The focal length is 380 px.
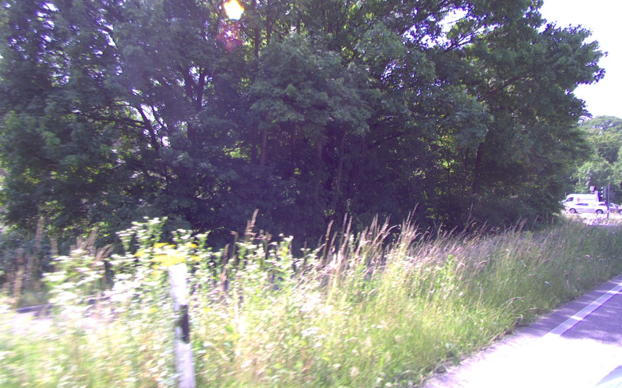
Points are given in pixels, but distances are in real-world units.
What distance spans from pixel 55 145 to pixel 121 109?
7.30 metres

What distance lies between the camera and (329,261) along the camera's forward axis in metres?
10.5

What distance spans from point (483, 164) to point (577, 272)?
13901 mm

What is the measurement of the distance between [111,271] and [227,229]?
3705 mm

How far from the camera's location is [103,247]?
8515 millimetres

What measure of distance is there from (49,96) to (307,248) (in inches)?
302

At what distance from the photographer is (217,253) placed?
954cm

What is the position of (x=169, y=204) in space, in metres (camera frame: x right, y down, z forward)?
(-3.46, 0.25, 9.25)

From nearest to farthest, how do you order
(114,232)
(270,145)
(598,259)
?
(114,232), (598,259), (270,145)

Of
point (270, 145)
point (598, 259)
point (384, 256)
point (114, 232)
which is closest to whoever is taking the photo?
point (114, 232)

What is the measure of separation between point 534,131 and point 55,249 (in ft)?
44.5

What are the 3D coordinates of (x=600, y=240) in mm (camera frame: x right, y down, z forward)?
(6957, 1080, 9610)

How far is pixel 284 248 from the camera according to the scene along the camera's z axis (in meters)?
11.3

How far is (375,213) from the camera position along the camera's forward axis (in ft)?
46.5

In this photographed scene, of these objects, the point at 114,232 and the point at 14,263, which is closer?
the point at 14,263

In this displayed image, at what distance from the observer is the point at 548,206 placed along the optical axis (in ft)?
82.9

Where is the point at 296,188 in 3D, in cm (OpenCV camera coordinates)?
(-44, -15, 1197)

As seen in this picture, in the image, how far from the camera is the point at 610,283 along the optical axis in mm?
7304

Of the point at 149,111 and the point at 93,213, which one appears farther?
the point at 149,111

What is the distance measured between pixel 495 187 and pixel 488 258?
19.3 meters

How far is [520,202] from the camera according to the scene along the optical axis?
2265 centimetres

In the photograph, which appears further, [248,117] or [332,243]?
[332,243]

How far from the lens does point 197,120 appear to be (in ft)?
30.0
